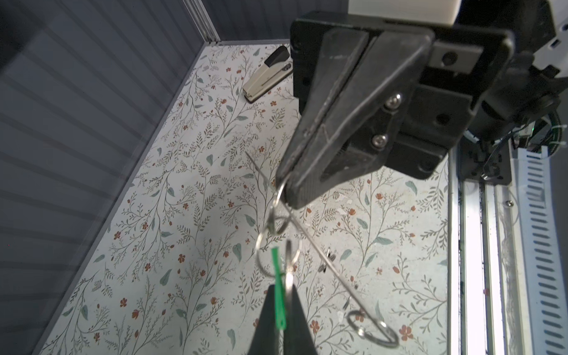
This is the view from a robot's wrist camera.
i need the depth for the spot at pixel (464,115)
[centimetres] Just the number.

10.1

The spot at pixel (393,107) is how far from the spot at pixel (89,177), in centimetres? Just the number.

65.0

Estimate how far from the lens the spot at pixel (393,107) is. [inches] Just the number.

3.8

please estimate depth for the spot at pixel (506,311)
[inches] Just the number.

11.6

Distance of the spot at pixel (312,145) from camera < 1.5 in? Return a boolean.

False

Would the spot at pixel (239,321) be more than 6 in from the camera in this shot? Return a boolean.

True

